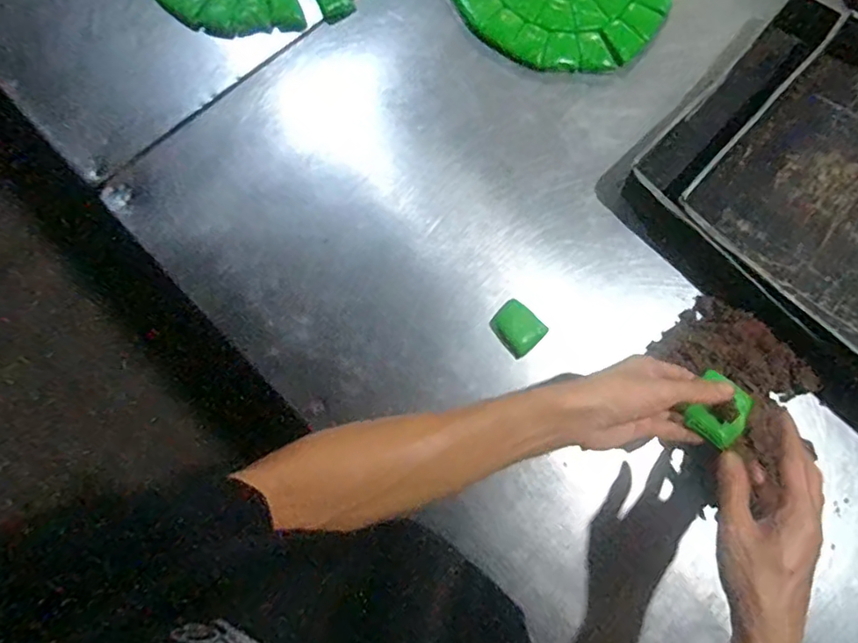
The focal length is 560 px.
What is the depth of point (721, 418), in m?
0.471
